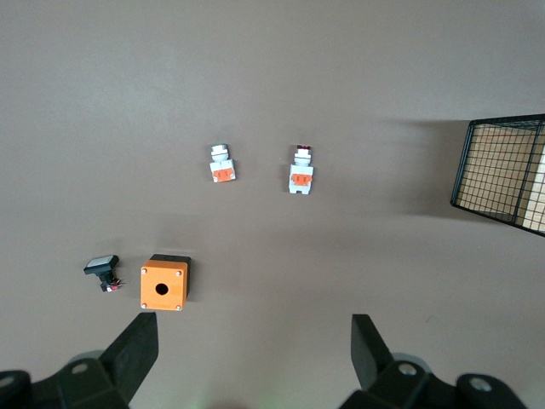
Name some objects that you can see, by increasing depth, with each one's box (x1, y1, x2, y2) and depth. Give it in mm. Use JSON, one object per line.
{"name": "black wire basket", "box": [450, 114, 545, 236], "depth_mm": 514}
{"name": "white and orange connector", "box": [210, 144, 236, 182], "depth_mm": 559}
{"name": "orange box", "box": [141, 254, 191, 311], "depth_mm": 560}
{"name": "white and orange connector", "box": [289, 145, 313, 194], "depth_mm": 567}
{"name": "small black electronic part", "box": [83, 255, 122, 292], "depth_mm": 584}

